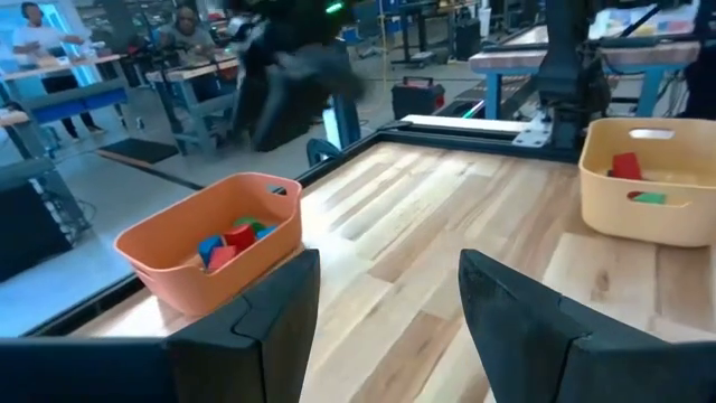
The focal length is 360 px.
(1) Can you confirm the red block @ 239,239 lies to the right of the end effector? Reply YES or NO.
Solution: NO
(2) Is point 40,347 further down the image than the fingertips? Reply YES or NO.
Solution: YES
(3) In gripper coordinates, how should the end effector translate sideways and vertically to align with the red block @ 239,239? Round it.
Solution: 0.17 m left; 0.15 m down
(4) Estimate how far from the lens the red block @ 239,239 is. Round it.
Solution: 0.48 m
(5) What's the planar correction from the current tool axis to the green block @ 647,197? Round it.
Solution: 0.28 m right; 0.06 m down
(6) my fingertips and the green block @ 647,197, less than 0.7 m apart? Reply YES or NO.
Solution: YES
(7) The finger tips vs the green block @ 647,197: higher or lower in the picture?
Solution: lower
